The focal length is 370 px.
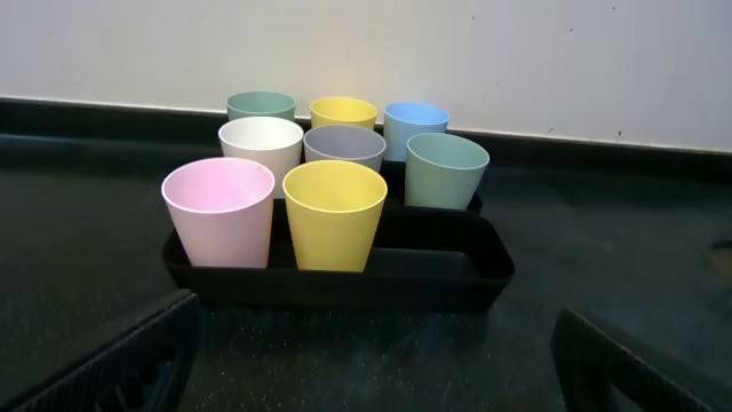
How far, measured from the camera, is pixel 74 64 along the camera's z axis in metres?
0.456

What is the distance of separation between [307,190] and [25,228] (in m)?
0.271

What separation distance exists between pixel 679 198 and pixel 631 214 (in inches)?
4.63

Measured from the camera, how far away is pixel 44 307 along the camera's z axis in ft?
0.867

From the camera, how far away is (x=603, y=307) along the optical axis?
31.3cm

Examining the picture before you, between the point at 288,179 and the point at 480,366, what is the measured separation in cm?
18.7

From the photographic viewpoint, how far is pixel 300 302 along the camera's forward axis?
0.900 feet

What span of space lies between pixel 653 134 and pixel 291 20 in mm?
512

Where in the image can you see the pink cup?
[220,212]

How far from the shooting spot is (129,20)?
1.401ft

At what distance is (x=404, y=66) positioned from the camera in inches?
17.88

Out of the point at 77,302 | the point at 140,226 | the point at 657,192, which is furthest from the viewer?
the point at 657,192

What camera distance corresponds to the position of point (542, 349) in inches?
10.65

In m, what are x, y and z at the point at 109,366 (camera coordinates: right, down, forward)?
(-0.048, 0.031, 0.071)

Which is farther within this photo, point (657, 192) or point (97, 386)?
point (657, 192)

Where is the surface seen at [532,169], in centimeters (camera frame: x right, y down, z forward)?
(24.7, -5.2, 52.3)

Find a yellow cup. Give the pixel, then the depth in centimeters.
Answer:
(333,214), 23.8 centimeters

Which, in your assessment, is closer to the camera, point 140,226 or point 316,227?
point 316,227

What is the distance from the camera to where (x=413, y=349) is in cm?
26.0
